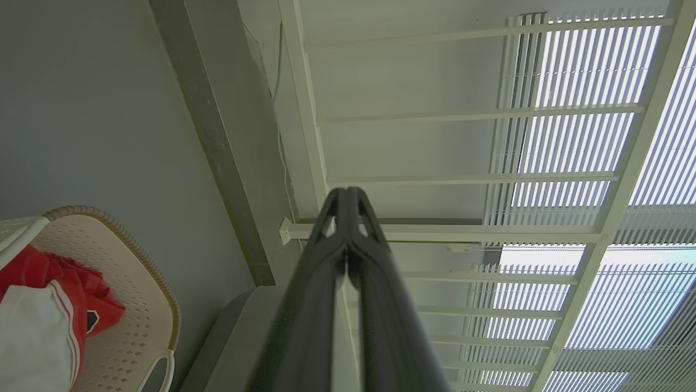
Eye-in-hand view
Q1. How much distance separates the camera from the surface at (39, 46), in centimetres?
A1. I'd estimate 38.1 cm.

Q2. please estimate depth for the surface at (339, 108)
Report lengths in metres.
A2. 0.911 m, roughly.

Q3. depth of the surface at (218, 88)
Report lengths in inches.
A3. Roughly 27.1 in.

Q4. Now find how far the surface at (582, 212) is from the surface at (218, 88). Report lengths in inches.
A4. Around 43.0 in.

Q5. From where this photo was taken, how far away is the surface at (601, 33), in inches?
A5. The camera is 28.0 in from the surface at (601, 33).

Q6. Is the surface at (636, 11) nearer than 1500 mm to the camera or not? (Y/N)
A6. Y

